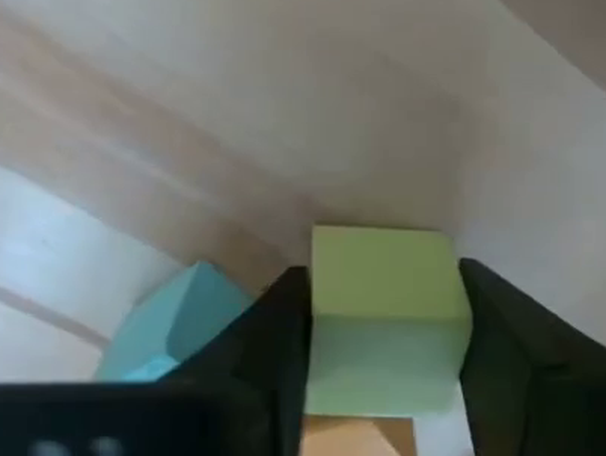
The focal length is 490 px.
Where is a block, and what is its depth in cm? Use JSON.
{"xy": [392, 307], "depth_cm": 9.0}
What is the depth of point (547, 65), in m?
0.092
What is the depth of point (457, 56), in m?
0.093
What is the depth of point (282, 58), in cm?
9.5
